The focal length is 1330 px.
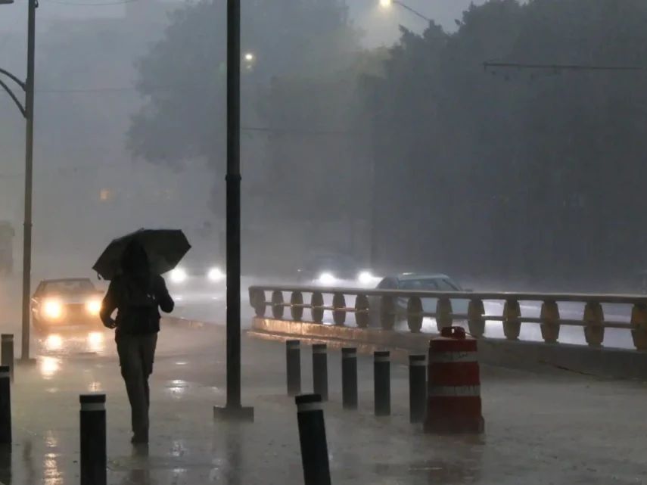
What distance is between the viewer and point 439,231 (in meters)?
68.4

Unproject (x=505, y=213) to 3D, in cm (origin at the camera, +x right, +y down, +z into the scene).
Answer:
(869, -138, 6384)

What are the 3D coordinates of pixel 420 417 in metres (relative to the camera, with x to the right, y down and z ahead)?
(1.03, 1.86, 14.19)

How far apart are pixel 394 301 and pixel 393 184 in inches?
1655

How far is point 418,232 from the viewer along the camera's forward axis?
6999 centimetres

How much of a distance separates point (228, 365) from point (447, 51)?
181ft

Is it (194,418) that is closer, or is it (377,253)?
(194,418)

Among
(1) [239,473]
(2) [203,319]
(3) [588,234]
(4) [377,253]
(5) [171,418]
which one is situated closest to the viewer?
(1) [239,473]

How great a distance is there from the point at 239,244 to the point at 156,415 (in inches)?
88.0

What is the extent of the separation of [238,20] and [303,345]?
15880 mm

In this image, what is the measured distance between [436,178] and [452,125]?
2889mm

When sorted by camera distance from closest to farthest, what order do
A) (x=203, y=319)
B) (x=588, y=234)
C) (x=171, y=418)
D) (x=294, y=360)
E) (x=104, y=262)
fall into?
1. (x=104, y=262)
2. (x=171, y=418)
3. (x=294, y=360)
4. (x=203, y=319)
5. (x=588, y=234)

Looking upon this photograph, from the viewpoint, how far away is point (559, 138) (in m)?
59.1

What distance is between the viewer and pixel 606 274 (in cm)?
5775

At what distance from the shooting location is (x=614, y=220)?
58066 mm

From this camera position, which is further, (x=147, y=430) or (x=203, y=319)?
(x=203, y=319)

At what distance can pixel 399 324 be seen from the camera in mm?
31004

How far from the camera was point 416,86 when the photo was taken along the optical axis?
227ft

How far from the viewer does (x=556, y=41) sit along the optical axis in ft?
196

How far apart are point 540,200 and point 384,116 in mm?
12468

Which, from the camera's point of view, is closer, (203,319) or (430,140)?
(203,319)

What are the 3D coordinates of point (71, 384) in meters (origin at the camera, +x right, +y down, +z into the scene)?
(-3.84, 2.17, 20.24)

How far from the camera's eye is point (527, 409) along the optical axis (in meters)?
15.7
